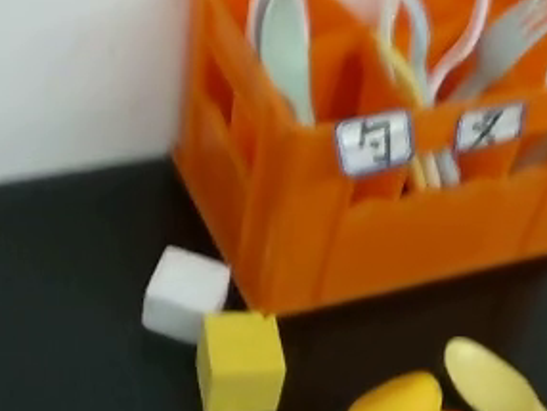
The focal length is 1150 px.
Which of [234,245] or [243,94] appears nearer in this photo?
[243,94]

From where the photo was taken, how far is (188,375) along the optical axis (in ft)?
1.871

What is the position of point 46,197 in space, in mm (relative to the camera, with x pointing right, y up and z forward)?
(-125, 4, 644)

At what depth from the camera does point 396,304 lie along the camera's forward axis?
2.062 feet

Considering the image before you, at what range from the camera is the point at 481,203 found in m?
0.608

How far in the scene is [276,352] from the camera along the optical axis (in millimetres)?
544

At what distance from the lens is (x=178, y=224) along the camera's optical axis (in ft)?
2.118

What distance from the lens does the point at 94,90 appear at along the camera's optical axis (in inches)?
24.84

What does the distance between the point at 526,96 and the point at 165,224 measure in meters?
0.211

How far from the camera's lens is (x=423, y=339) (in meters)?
0.613

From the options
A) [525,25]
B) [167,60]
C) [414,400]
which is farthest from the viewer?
[167,60]

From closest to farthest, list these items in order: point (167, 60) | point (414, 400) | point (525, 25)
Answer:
point (414, 400)
point (525, 25)
point (167, 60)

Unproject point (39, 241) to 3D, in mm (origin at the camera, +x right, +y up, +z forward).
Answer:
(-124, -20, 620)

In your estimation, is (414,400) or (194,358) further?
(194,358)

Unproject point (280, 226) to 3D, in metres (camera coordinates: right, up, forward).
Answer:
(0.003, -0.010, 0.555)

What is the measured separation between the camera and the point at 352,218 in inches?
22.51

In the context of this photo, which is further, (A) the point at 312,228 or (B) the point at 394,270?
(B) the point at 394,270

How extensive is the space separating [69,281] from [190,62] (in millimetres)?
132

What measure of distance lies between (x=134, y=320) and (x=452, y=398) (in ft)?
0.551

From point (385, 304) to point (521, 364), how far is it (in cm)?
7.9

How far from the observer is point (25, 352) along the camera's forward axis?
56.5 cm

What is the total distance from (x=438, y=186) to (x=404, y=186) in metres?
0.018

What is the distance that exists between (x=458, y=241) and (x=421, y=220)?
0.130ft
